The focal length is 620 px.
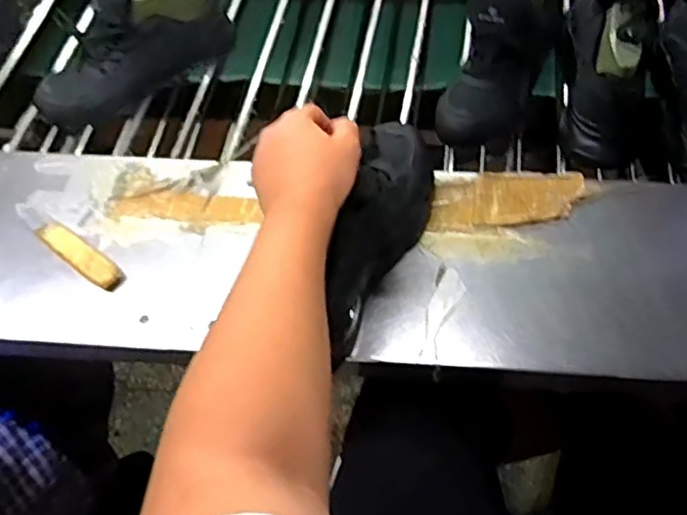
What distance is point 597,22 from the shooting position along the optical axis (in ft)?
2.273

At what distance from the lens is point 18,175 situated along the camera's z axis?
0.809m

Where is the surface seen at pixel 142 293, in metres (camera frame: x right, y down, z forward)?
(-0.204, 0.038, 0.706)

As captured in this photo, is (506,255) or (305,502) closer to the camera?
(305,502)

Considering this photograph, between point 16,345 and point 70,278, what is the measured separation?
85 mm

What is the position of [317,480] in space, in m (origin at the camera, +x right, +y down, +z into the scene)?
(-0.012, 0.123, 0.347)

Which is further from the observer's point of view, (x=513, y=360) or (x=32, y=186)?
(x=32, y=186)

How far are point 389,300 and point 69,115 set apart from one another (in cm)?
47.4

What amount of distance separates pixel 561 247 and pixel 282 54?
2.762ft

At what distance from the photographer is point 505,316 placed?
0.615 metres

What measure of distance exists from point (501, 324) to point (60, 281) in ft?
1.568

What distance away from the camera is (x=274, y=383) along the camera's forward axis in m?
0.361

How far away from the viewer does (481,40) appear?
0.738 m

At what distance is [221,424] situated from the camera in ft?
1.086

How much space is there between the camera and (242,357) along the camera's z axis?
36.9 centimetres

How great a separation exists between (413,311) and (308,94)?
31.56 inches

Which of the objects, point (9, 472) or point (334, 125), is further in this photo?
point (9, 472)

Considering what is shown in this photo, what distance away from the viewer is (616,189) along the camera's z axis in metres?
0.665

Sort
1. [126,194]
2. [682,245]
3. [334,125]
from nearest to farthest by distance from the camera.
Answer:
1. [334,125]
2. [682,245]
3. [126,194]

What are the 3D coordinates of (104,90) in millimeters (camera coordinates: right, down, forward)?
(-288, -207, 849)

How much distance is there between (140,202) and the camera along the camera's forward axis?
76.3cm

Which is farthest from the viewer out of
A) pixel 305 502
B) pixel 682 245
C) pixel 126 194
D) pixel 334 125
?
pixel 126 194

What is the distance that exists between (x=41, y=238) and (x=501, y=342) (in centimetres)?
51.5
